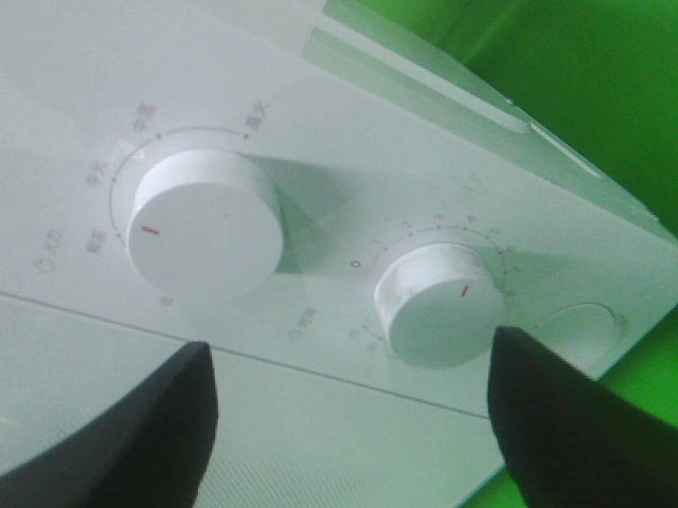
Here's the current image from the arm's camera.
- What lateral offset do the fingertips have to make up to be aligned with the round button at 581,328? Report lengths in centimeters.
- My estimate is 8.3 cm to the right.
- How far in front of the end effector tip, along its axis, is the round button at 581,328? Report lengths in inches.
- That'd be 2.2 in.
